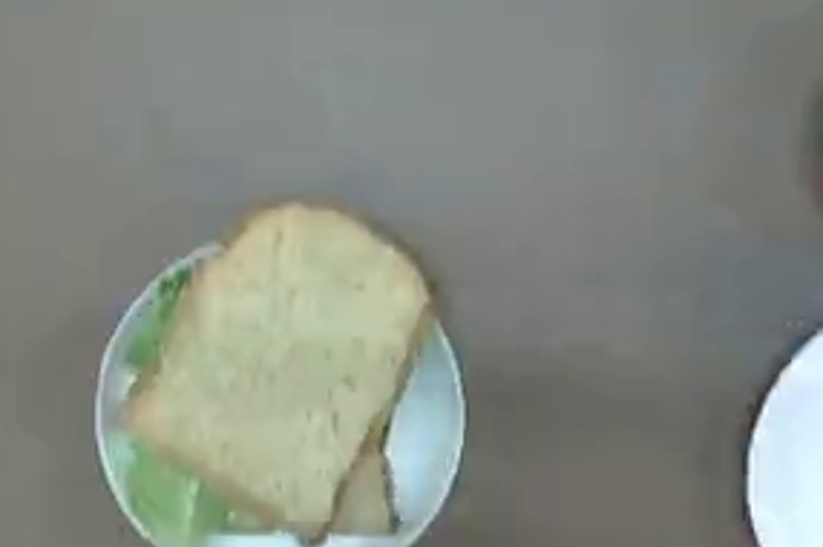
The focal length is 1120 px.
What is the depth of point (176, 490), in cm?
55.2
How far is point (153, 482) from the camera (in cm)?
55.7
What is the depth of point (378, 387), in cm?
50.6
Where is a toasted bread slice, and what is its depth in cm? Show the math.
Pixel: (277, 375)
Edges: (215, 487), (356, 220)
Apparent span = sqrt((356 - 215)**2 + (487 - 220)**2) = 302 px
Physical span ~ 13.8 cm
Depth = focal length * physical span / apparent span = 1120 * 13.8 / 302 = 51.2 cm
